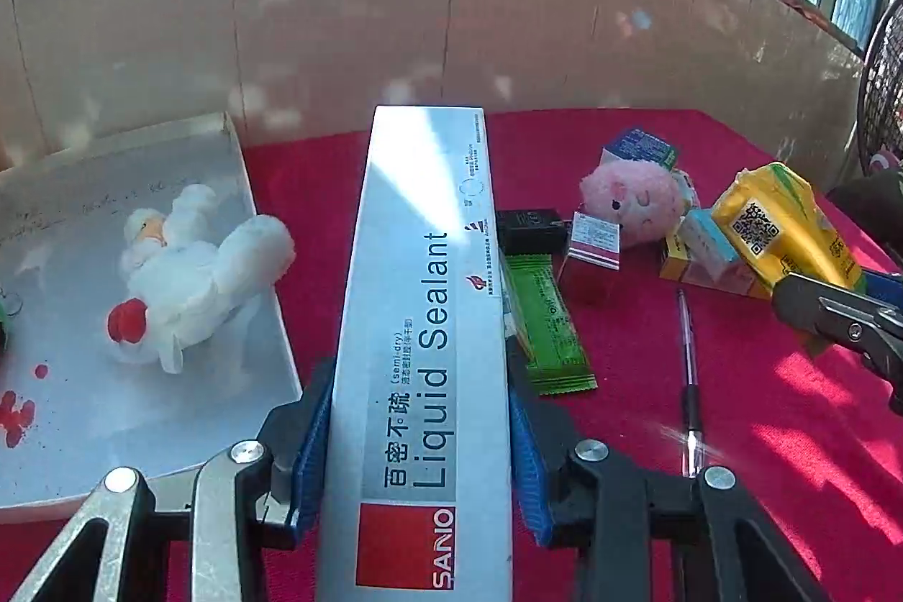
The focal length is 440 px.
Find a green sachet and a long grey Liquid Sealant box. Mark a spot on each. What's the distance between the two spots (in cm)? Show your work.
Green sachet: pixel (543, 318), depth ≈ 23.2 cm
Long grey Liquid Sealant box: pixel (424, 326), depth ≈ 11.1 cm
Gap across the image ≈ 6.9 cm
Depth gap = 23.2 - 11.1 = 12.1 cm
Total distance = √(gap across the image² + depth gap²) = √(6.9² + 12.1²) = 13.9 cm
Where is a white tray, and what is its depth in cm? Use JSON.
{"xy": [64, 454], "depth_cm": 15.0}
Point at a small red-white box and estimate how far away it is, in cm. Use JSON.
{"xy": [593, 246], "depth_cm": 24.9}
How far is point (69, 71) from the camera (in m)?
0.26
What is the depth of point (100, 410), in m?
0.17
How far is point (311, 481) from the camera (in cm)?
7.9
